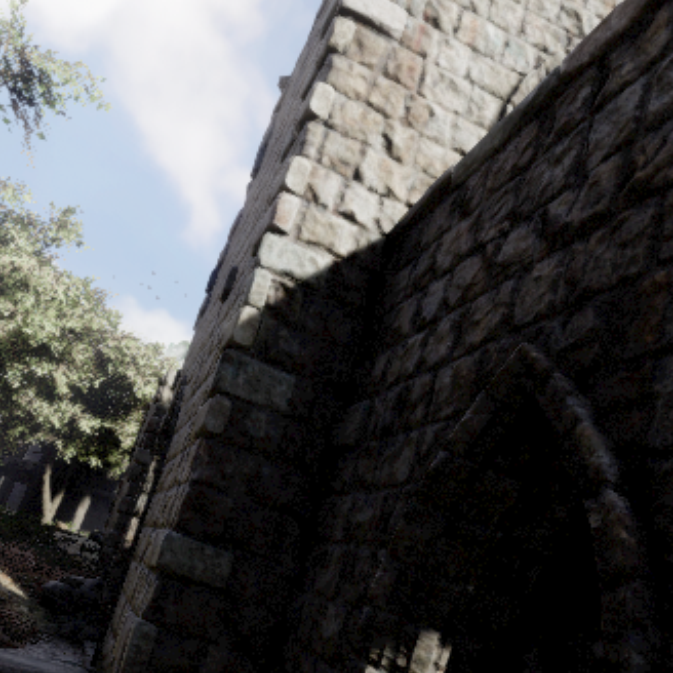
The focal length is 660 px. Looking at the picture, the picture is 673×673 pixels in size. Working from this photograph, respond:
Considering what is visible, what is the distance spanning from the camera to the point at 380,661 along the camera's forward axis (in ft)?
11.9

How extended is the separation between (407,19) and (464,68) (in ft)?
2.59

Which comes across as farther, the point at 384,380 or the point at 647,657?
the point at 384,380

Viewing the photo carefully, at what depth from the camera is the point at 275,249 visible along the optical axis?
6.27 m

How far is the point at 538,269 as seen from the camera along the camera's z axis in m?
3.86

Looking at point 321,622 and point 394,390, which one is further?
point 394,390

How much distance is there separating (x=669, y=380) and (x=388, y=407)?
2588 mm

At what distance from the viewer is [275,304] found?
615cm

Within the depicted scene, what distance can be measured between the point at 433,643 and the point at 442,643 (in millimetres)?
156

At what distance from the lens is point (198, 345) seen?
9.93 m

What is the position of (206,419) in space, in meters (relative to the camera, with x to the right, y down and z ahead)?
(-1.14, 0.73, 5.56)

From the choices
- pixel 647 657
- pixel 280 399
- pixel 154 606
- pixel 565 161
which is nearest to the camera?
pixel 647 657

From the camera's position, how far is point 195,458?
554cm

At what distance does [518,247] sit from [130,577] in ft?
18.4

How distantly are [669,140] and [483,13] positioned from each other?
539 cm

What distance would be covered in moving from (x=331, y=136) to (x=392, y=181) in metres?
0.75

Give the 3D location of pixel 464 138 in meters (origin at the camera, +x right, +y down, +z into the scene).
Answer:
(1.28, -2.00, 7.48)

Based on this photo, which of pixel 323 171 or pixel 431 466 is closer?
pixel 431 466

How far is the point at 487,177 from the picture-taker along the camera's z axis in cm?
508

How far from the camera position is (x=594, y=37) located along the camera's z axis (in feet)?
14.2

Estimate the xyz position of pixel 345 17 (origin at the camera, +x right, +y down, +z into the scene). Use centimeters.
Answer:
(3, -318, 734)

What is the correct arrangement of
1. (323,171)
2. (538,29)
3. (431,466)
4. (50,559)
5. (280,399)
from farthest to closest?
(50,559) > (538,29) > (323,171) > (280,399) > (431,466)

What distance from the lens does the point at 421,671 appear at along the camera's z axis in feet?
11.7
